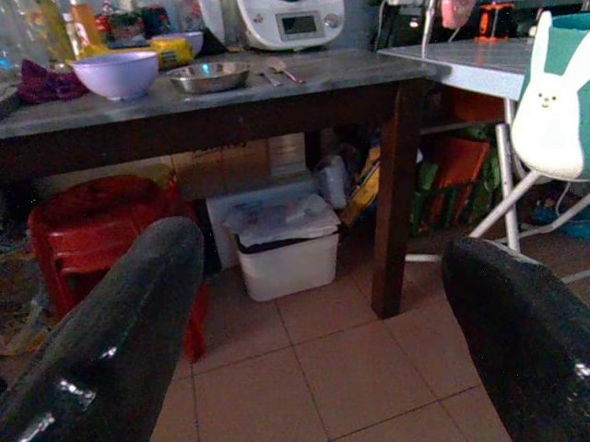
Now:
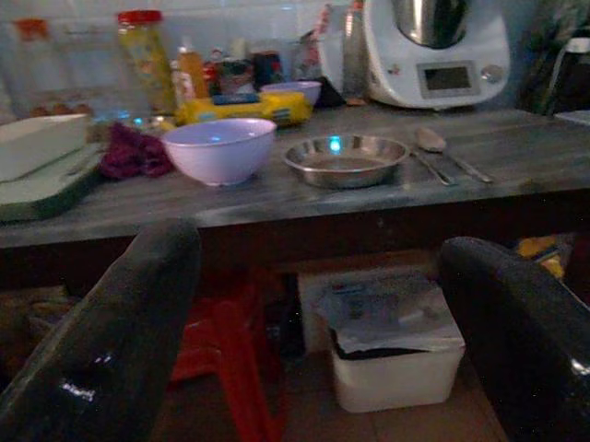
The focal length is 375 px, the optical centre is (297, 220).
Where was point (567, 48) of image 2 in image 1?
[387, 1]
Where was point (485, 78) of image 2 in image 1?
[327, 24]
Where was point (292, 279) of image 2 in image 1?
[202, 205]
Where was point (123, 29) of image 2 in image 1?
out of view
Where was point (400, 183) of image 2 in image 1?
[248, 87]
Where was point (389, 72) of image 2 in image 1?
[254, 20]
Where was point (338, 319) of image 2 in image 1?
[240, 226]
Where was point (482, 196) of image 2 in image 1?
[299, 92]
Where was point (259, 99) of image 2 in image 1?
[148, 44]
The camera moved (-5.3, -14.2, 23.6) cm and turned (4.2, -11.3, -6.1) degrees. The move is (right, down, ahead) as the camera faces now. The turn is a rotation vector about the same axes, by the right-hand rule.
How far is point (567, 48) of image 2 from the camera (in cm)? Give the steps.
Match in image 1: (387, 1)
Lens distortion: small
With the camera's turn undone = (387, 1) rotated by (-4.2, 11.3, 6.1) degrees = (488, 37)
Parallax in x = 488 - 567 = -79 px
Pixels from centre = 488 - 297 = 191 px
Depth = (focal length * move right - pixels from centre * move ahead) / parallax = (375 * (-5.3) - 191 * 23.6) / (-79) = (-1987.5 - 4507.6) / (-79) = -6495.1 / (-79) = 82.2 cm
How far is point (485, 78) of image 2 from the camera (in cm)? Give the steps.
Match in image 1: (327, 24)
Lens distortion: small
With the camera's turn undone = (327, 24) rotated by (-4.2, 11.3, 6.1) degrees = (421, 59)
Parallax in x = 421 - 485 = -64 px
Pixels from centre = 421 - 297 = 124 px
Depth = (focal length * move right - pixels from centre * move ahead) / parallax = (375 * (-5.3) - 124 * 23.6) / (-64) = (-1987.5 - 2926.4) / (-64) = -4913.9 / (-64) = 76.8 cm
